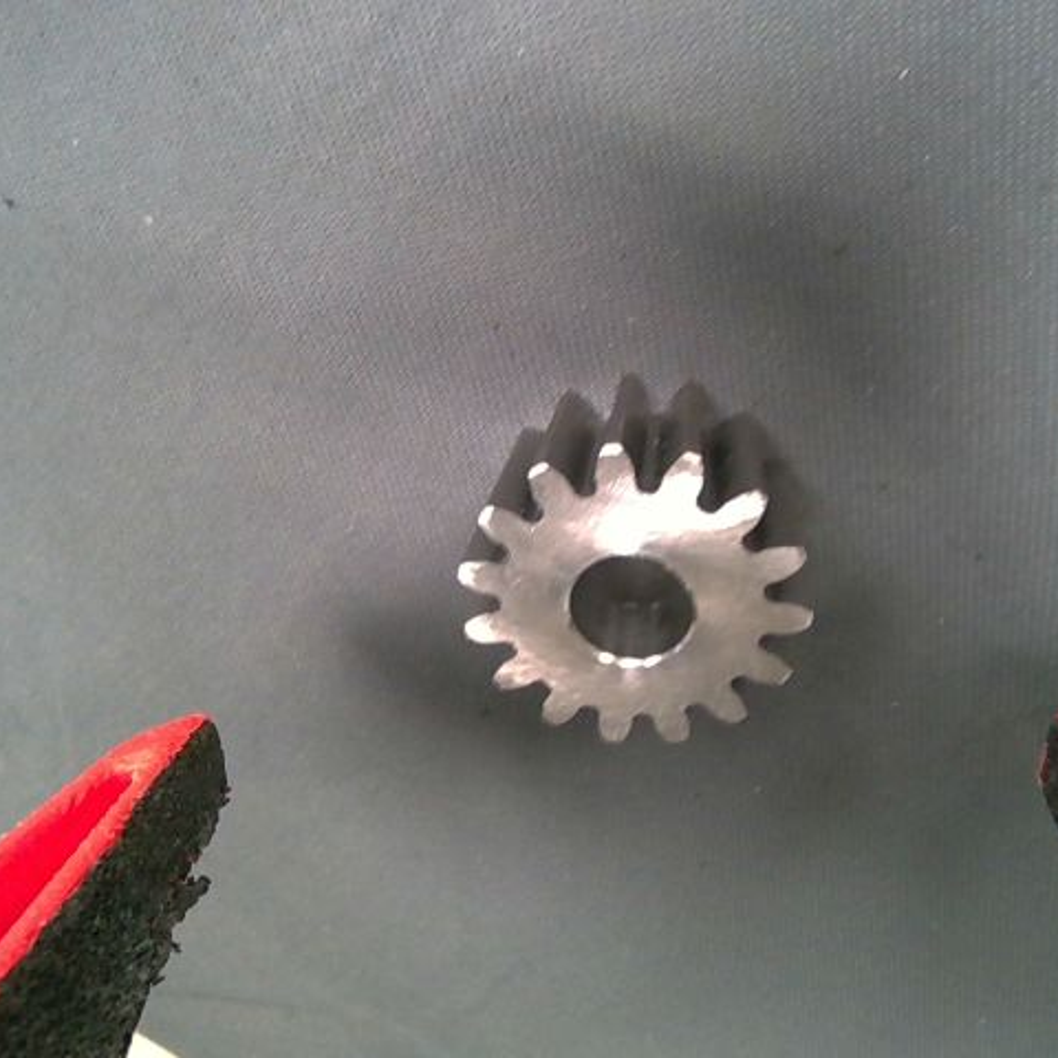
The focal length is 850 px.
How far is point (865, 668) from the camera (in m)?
0.125
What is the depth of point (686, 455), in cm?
8.8
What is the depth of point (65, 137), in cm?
10.4
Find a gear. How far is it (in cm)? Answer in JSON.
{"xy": [622, 497], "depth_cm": 9.1}
